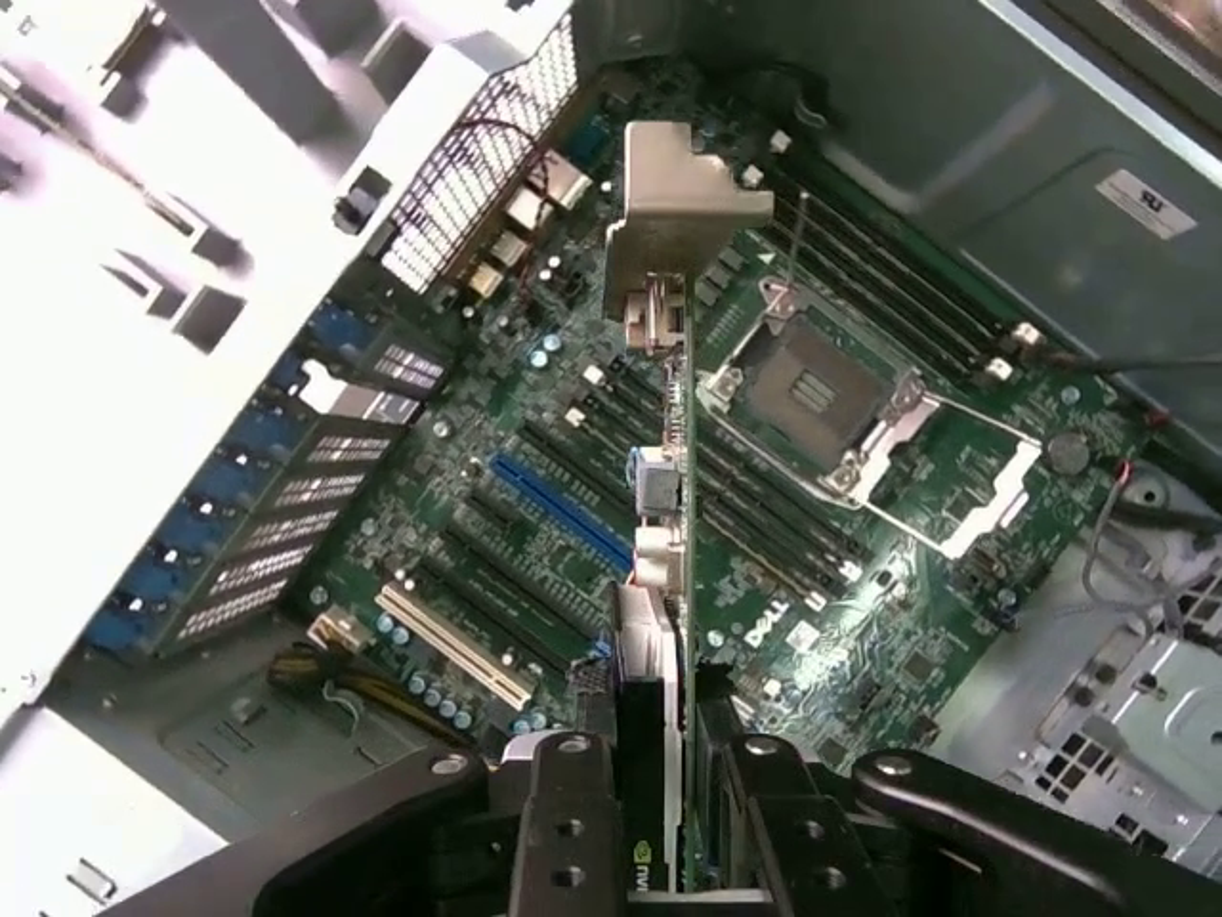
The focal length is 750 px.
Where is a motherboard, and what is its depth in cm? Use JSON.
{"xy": [892, 478], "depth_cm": 35.5}
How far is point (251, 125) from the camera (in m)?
0.370
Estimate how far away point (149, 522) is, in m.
0.211
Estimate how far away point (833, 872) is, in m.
0.076
